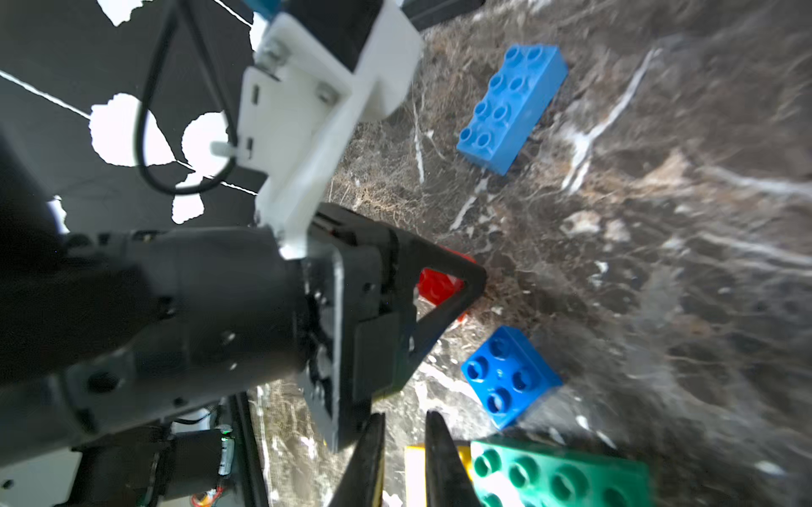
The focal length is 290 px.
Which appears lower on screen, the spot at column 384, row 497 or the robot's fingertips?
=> the spot at column 384, row 497
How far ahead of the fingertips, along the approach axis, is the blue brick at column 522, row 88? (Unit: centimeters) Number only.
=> 11.9
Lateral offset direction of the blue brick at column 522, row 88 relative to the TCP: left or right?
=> right
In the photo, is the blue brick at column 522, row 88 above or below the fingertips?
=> above
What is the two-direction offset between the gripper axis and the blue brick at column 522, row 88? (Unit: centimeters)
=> 6.6 right, 9.7 up
